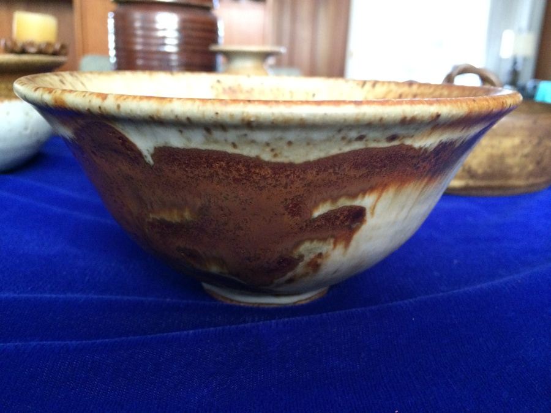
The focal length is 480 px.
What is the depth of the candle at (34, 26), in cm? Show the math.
Edge pixels: (11, 26), (58, 26)
Real size ≈ 6.8 cm
Size in the image = 58 − 11 = 47 px
Depth = focal length × real size / size in the image = 480 × 6.8 / 47 = 69.4 cm
